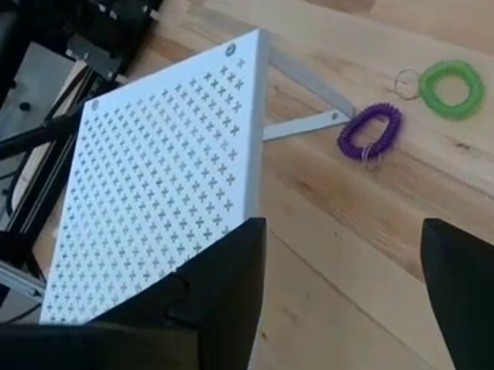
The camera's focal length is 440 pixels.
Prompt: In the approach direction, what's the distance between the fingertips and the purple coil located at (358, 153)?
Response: ~0.265 m

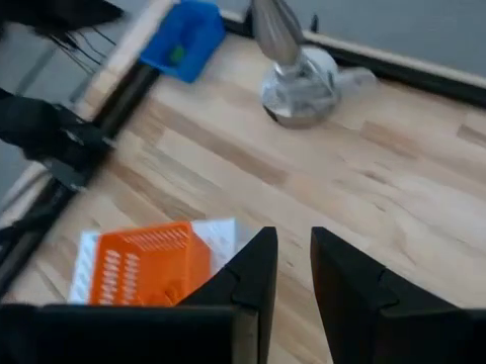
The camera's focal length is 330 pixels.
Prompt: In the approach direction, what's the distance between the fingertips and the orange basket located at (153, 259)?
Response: ~0.215 m

